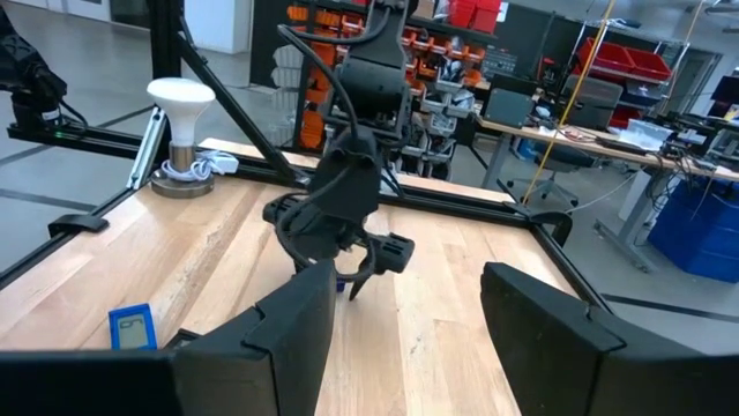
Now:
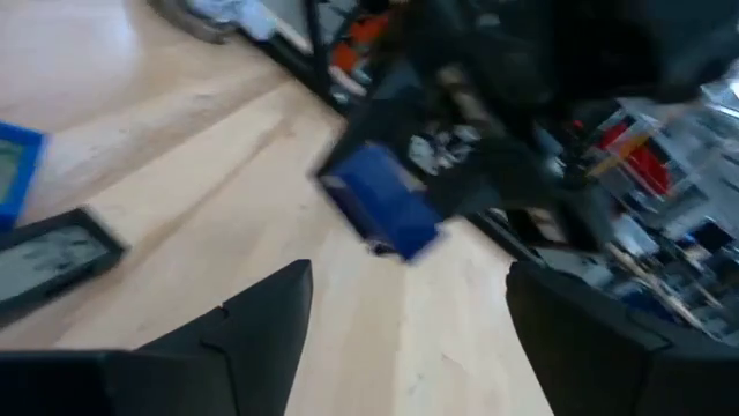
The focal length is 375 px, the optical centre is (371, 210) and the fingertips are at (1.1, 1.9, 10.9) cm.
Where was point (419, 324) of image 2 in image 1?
[412, 307]
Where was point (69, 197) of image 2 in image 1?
[172, 327]
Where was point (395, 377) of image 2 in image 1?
[399, 345]
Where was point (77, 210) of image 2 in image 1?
[179, 333]
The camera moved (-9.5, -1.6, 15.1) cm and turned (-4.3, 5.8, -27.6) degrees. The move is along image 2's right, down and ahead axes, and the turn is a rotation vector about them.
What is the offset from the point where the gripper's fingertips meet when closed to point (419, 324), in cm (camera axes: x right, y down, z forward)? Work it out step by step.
Match in image 1: (412, 307)
Lens distortion: small
Corrected for the turn = (412, 307) rotated by (4.3, -5.8, 27.6) degrees = (333, 277)
Disparity in x = 333 - 419 = -86 px
Pixels from centre = 333 - 371 = -38 px
Depth = (focal length × move right - pixels from centre × move ahead) / disparity = (375 × (-9.5) - (-38) × 15.1) / (-86) = (-3562.5 - (-573.8)) / (-86) = -2988.7 / (-86) = 34.8 cm
Right of the camera = (x - centre x) × depth / focal length = (419 - 371) × 34.8 / 375 = 4.5 cm
Down from the camera = (y - centre y) × depth / focal length = (324 - 210) × 34.8 / 375 = 10.6 cm
Offset = (right, down, depth) - fingertips = (4.5, 10.6, 34.8) - (1.1, 1.9, 10.9) = (3.4, 8.7, 23.9) cm
Would the fingertips close on that exact spot? no
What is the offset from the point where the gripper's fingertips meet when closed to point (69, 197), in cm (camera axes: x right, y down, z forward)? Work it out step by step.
Match in image 1: (172, 327)
Lens distortion: small
Corrected for the turn = (172, 327) rotated by (4.3, -5.8, 27.6) degrees = (97, 185)
Disparity in x = 97 - 69 = 28 px
Pixels from centre = 97 - 371 = -274 px
Depth = (focal length × move right - pixels from centre × move ahead) / disparity = (375 × (-9.5) - (-274) × 15.1) / 28 = (-3562.5 - (-4137.4)) / 28 = 574.9 / 28 = 20.5 cm
Right of the camera ≈ -16.7 cm
Down from the camera ≈ -0.8 cm
Offset = (right, down, depth) - fingertips = (-16.7, -0.8, 20.5) - (1.1, 1.9, 10.9) = (-17.8, -2.7, 9.6) cm
Would the fingertips close on that exact spot? no
